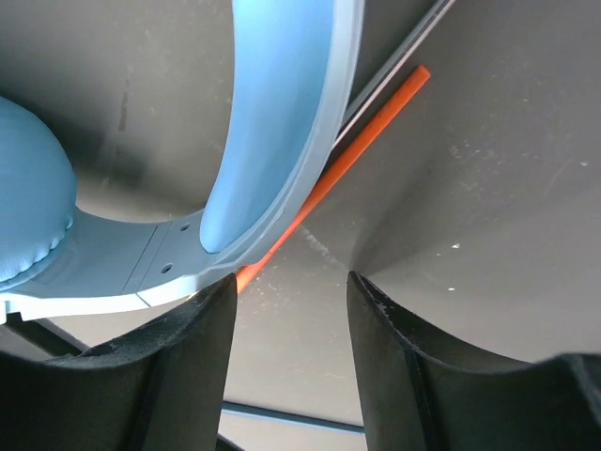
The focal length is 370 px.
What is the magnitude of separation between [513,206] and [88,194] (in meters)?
0.163

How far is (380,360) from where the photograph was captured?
91 millimetres

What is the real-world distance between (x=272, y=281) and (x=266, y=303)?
15 mm

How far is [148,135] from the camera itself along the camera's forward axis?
131mm

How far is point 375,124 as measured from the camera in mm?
110

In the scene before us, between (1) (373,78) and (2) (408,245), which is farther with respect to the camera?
(2) (408,245)

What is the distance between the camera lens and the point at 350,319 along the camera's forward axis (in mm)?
138

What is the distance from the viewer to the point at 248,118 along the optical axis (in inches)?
3.83

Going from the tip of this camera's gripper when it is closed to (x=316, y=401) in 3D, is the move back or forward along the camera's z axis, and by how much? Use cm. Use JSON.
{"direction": "forward", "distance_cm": 6.3}

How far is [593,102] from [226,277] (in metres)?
0.120

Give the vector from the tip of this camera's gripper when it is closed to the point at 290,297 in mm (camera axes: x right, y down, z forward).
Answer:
(-1, 11, 16)

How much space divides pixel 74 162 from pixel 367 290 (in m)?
0.125

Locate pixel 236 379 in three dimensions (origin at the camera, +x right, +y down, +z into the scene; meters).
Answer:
(-0.038, 0.089, 0.217)

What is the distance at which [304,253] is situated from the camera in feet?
0.487

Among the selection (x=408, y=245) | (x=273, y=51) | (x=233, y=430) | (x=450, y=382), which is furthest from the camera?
(x=233, y=430)

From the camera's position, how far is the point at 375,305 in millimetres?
104

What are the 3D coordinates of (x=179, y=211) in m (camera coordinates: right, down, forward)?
(-0.049, -0.007, 0.149)

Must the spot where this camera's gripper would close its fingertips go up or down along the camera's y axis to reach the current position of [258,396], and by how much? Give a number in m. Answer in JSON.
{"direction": "down", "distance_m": 0.082}

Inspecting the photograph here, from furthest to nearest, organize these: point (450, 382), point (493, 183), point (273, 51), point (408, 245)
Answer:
1. point (408, 245)
2. point (493, 183)
3. point (273, 51)
4. point (450, 382)

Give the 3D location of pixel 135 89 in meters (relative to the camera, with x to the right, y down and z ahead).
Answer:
(-0.055, -0.046, 0.122)

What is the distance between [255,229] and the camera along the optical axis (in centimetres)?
10.2

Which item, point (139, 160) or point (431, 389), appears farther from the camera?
point (139, 160)

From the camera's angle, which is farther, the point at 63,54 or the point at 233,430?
the point at 233,430

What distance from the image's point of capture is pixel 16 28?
119mm

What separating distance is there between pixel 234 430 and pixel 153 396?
0.229 metres

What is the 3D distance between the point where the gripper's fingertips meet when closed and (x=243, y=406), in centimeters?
13.1

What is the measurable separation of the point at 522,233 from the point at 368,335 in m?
0.064
